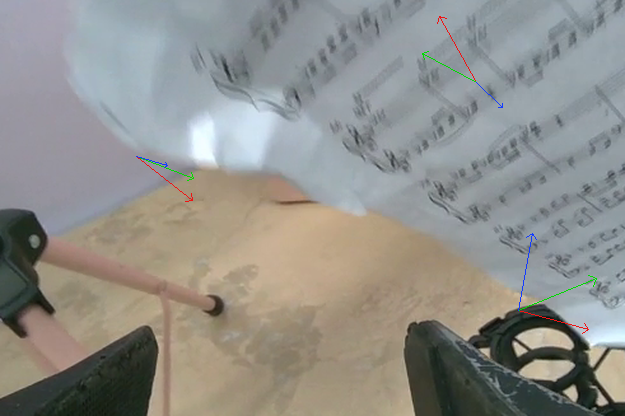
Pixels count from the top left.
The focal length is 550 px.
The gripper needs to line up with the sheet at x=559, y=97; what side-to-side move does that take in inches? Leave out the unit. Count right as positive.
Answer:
+3.0
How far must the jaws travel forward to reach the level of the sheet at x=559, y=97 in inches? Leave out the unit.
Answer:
2.1
